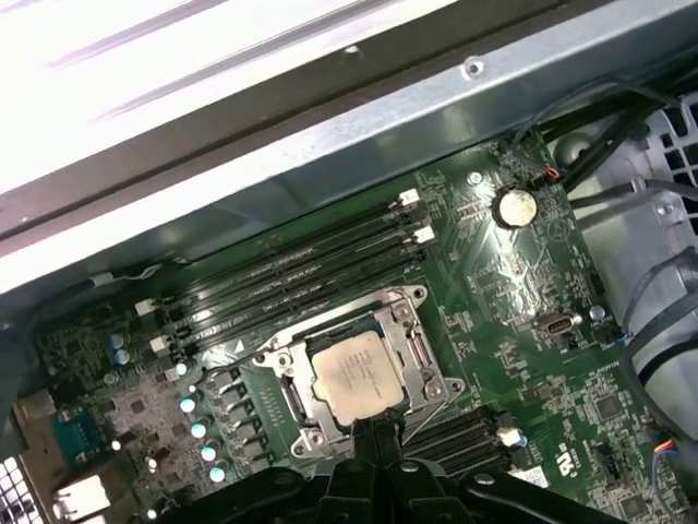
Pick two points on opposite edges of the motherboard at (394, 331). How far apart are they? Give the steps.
True size ≈ 31.8 cm
Edge pixels: (39, 331), (620, 332)
Apparent size = √((620 − 39)² + (332 − 331)²) = 581 px
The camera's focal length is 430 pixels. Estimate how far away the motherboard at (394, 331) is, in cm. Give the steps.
Distance from the camera = focal length × true size / apparent size = 430 × 31.8 / 581 = 23.5 cm
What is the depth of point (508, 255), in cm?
24.0
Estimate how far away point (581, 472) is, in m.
0.24
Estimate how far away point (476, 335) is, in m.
0.24
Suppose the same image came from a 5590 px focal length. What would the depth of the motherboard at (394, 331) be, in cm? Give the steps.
Distance from the camera = focal length × true size / apparent size = 5590 × 31.8 / 581 = 306.0 cm
